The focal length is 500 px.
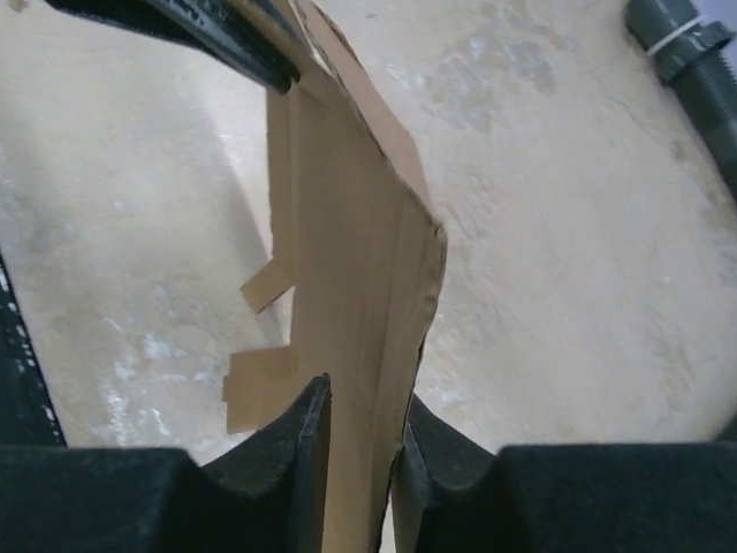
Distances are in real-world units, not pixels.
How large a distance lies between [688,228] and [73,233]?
22.84 inches

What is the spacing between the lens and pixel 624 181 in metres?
0.505

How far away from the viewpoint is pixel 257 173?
1.450 feet

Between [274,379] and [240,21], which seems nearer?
[240,21]

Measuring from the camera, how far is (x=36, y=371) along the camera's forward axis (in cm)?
38.9

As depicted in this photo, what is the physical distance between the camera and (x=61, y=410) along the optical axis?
0.389 metres

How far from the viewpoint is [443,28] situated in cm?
49.3

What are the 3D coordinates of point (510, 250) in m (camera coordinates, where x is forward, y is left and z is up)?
(0.473, -0.134, 0.024)

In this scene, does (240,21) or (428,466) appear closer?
(428,466)

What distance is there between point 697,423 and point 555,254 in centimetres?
21.6

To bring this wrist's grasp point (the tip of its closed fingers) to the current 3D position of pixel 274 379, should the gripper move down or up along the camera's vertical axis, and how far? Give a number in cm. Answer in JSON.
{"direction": "down", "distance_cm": 5.6}

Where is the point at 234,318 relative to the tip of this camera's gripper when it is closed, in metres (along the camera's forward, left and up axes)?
(0.274, 0.110, -0.007)

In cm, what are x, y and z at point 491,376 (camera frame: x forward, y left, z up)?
(45.3, -11.1, -9.0)

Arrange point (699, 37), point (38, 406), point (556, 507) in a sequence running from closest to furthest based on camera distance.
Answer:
point (556, 507)
point (38, 406)
point (699, 37)

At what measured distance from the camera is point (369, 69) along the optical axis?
0.473 meters

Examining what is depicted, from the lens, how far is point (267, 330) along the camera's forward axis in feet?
1.394

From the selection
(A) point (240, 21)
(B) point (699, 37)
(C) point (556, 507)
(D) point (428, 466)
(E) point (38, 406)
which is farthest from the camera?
(B) point (699, 37)

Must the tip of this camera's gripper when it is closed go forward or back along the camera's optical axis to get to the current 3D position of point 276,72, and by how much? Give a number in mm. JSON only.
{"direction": "back", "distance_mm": 20}

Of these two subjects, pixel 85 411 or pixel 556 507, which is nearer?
pixel 556 507

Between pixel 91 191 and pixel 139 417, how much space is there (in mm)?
191

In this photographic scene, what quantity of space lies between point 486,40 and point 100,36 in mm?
358

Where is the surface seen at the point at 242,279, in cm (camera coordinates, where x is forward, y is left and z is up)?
(42.7, 10.8, -0.2)

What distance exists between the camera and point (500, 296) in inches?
18.31

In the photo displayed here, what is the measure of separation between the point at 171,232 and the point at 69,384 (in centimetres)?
14.5

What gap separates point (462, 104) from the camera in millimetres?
485

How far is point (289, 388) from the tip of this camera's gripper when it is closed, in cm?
27.0

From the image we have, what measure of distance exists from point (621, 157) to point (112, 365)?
51.4 cm
